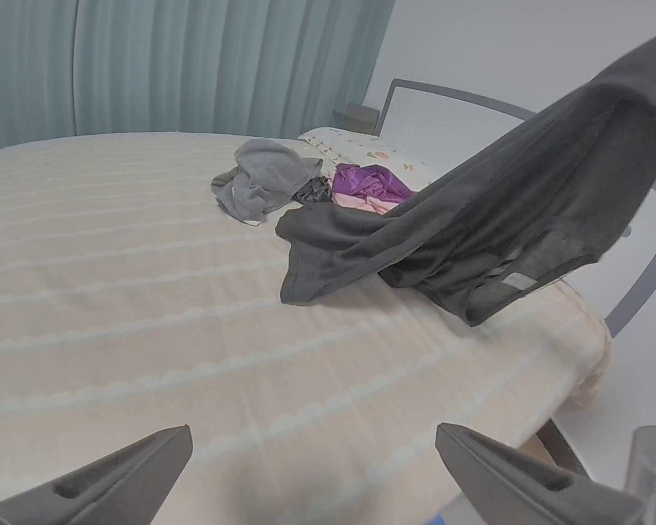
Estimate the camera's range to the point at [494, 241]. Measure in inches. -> 11.7 inches
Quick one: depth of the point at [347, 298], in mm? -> 371 millimeters
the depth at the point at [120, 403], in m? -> 0.170 meters
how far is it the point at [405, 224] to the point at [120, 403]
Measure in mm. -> 343 millimeters
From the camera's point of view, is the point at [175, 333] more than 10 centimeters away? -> Yes
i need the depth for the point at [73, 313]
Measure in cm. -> 22.1 centimeters
